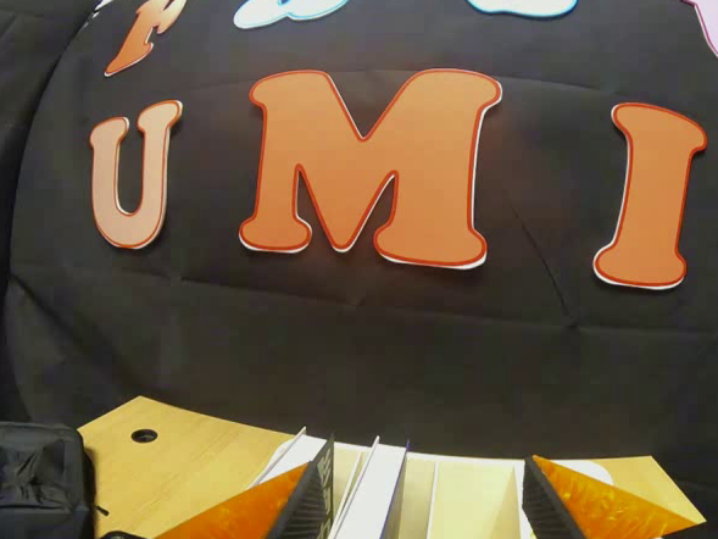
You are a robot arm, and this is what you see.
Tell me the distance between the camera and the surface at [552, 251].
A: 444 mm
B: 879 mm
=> A
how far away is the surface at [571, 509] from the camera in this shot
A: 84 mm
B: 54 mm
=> A
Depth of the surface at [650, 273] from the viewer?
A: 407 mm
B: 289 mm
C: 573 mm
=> A
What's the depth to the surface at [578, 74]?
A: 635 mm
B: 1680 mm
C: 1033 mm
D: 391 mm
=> D
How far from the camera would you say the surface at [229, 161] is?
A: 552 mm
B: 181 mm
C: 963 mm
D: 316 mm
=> A
